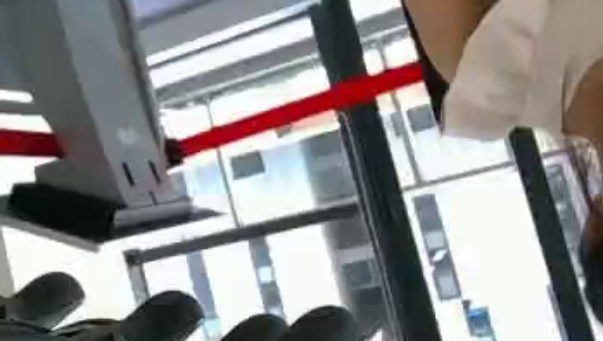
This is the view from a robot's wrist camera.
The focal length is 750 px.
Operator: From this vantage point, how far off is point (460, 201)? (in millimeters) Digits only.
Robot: 3692
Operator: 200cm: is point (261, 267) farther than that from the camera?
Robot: Yes
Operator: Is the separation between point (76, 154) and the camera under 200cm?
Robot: Yes
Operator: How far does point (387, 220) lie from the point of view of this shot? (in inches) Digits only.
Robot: 143.4
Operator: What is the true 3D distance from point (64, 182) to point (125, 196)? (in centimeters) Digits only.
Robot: 11.8
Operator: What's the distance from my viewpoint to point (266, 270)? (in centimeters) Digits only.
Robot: 402.6
